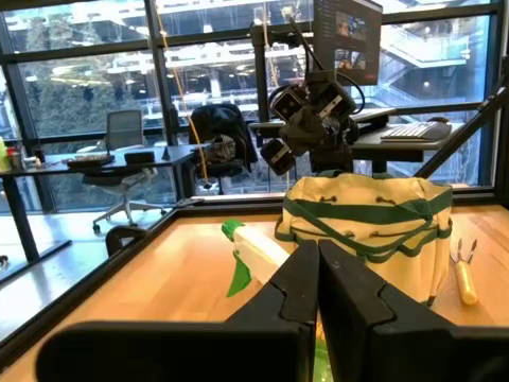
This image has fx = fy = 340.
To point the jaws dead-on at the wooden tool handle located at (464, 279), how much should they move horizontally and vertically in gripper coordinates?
Right 22.0 cm, down 19.5 cm.
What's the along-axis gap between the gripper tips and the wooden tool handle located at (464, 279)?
27.6 cm.
